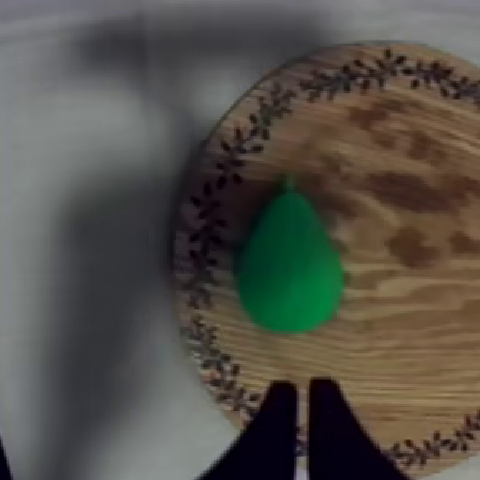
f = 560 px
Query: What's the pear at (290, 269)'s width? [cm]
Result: 5.9 cm
